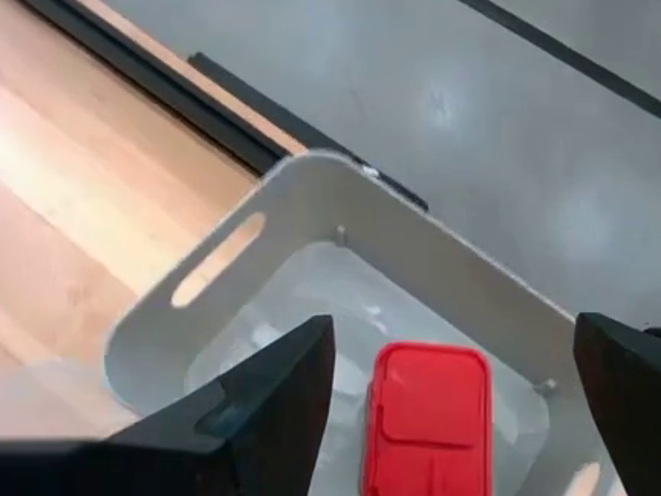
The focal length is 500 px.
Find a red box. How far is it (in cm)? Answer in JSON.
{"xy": [429, 418], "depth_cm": 18.8}
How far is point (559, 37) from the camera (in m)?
1.630
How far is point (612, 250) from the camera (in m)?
1.333
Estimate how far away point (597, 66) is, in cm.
159.9
